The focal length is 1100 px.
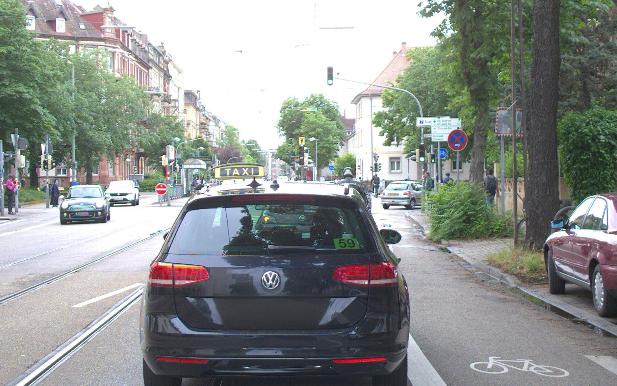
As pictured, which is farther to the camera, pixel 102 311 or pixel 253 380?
pixel 102 311

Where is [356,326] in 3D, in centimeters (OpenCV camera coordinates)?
(29, 79, 642)

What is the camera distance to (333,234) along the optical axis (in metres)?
6.53

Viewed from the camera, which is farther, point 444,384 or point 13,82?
point 13,82

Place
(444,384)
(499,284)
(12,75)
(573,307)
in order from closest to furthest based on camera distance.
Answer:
(444,384) < (573,307) < (499,284) < (12,75)

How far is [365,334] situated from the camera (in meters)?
6.38

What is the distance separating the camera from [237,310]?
21.1ft

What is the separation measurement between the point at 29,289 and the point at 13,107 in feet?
186

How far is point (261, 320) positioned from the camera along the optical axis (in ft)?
20.9

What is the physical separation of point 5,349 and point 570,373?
15.7 feet

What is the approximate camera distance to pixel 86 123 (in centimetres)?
7925

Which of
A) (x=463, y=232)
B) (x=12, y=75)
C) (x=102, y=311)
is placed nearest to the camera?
(x=102, y=311)

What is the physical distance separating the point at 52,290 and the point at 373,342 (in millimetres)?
9063

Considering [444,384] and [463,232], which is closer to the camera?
[444,384]

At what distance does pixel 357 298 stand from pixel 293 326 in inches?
16.2

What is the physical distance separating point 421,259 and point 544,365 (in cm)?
1193

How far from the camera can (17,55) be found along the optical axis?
7114 cm

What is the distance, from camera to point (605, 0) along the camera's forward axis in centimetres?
2826

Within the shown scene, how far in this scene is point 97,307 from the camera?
41.8 feet

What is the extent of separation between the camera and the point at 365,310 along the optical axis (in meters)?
6.43

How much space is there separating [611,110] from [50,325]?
72.7 ft

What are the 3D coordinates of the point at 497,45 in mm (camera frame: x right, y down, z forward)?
(4505, -3358, 25980)

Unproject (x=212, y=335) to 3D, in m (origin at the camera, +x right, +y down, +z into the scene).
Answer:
(-0.54, 0.84, 6.38)
